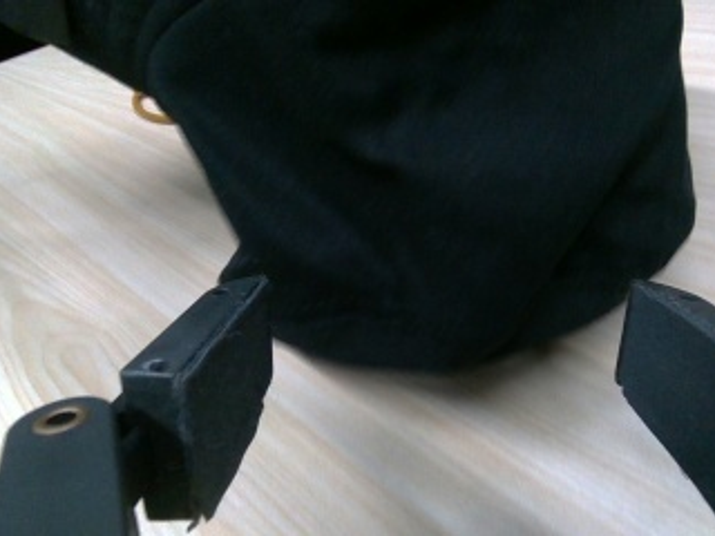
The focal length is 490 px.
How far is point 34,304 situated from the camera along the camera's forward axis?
239 millimetres

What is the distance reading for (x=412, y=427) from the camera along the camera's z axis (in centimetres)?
15.5

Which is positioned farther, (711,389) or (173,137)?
(173,137)

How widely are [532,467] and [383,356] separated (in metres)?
0.06

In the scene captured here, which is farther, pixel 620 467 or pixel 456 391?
pixel 456 391

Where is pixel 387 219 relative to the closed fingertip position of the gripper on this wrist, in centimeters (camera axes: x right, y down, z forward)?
(-0.9, -2.1, 3.3)

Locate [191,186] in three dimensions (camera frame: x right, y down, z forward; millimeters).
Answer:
(-96, -47, 291)

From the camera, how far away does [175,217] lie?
10.64 inches

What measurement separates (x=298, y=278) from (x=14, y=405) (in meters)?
0.13

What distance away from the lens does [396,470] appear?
0.15m

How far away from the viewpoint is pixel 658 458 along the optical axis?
0.13 meters

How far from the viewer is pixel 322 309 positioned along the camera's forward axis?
0.17 meters

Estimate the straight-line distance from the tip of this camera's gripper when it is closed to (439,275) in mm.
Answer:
34

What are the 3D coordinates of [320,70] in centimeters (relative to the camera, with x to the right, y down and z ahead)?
(-1.0, -5.3, 13.0)

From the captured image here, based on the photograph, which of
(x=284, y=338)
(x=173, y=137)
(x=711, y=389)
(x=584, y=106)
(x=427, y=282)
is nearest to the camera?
(x=711, y=389)

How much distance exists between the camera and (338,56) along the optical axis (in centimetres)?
12.8

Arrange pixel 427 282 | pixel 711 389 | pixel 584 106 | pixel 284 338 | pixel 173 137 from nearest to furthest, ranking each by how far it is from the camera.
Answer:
pixel 711 389 → pixel 584 106 → pixel 427 282 → pixel 284 338 → pixel 173 137

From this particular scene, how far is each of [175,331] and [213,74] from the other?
90 millimetres

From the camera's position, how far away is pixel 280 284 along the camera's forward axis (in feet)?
0.55

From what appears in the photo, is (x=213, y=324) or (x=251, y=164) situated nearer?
(x=213, y=324)

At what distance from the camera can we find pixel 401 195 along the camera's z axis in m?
0.14

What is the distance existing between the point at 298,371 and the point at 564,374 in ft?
0.31

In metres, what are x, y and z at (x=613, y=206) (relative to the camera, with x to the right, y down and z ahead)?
(0.081, -0.019, 0.147)

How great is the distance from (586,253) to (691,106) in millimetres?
178

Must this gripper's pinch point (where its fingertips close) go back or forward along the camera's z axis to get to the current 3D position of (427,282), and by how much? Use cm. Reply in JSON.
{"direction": "forward", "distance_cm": 3.6}

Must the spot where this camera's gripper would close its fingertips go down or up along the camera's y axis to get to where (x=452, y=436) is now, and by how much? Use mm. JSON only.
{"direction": "down", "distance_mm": 46}

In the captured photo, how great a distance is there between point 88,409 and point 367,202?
96 mm
